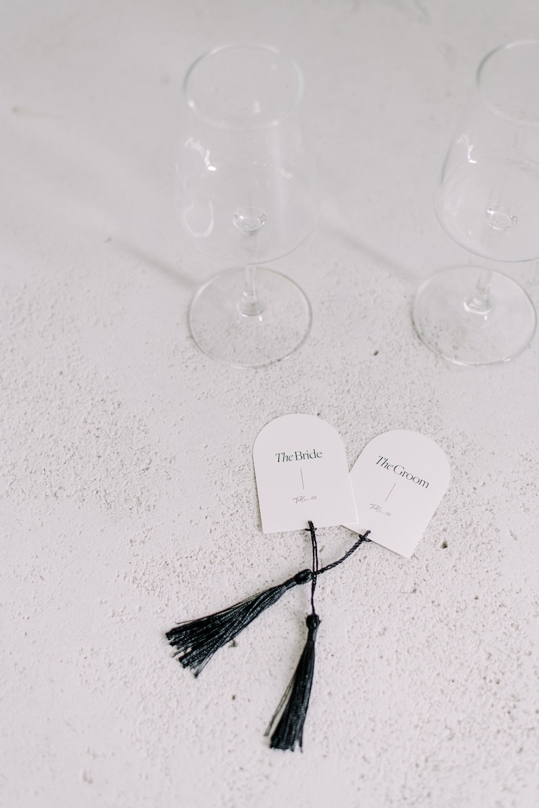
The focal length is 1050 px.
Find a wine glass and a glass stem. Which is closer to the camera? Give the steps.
Wine glass: at (246, 199), depth ≈ 57.5 cm
Glass stem: at (480, 294), depth ≈ 64.6 cm
Depths: 57.5 < 64.6
Closer to the camera: wine glass
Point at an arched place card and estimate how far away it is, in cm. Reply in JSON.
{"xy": [398, 489], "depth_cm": 59.8}
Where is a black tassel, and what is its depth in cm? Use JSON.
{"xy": [300, 677], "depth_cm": 55.1}
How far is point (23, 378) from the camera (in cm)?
64.6
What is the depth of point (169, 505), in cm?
60.1
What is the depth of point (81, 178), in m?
0.716
